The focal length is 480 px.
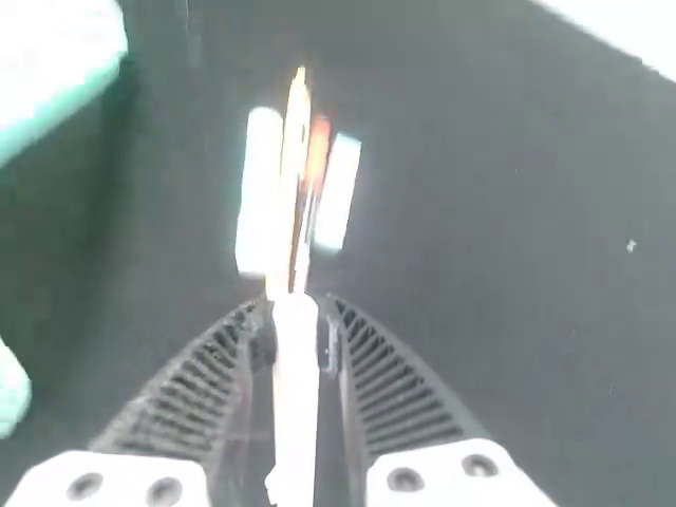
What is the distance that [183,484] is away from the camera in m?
0.072

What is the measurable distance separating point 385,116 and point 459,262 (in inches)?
4.23

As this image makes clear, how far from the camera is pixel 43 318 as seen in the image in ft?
0.728

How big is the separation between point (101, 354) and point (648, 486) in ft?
1.140

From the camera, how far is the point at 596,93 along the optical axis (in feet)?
1.292

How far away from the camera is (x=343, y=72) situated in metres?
0.313

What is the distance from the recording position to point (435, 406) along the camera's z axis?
0.092 m

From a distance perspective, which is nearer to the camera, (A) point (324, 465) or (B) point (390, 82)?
(A) point (324, 465)

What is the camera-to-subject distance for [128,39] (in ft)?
0.874

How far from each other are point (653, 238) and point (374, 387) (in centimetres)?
37.0

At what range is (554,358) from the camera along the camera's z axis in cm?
31.6

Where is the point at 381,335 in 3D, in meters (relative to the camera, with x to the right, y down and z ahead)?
(0.012, 0.021, 0.114)

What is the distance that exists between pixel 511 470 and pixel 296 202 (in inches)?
8.56

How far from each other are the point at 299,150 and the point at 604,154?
0.826ft

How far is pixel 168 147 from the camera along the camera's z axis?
0.855 ft

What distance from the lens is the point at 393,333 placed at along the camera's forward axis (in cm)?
28.1

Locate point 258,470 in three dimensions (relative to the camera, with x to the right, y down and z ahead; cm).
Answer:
(-3.5, 10.7, 23.1)

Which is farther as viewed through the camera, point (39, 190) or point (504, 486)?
point (39, 190)

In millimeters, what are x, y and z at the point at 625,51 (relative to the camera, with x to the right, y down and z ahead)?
(258, -173, 422)

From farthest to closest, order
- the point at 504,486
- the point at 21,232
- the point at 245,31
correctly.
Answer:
the point at 245,31 > the point at 21,232 > the point at 504,486

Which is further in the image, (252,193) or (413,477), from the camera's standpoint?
(252,193)

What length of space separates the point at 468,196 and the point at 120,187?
0.706 ft

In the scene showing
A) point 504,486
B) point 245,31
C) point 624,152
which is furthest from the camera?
point 624,152
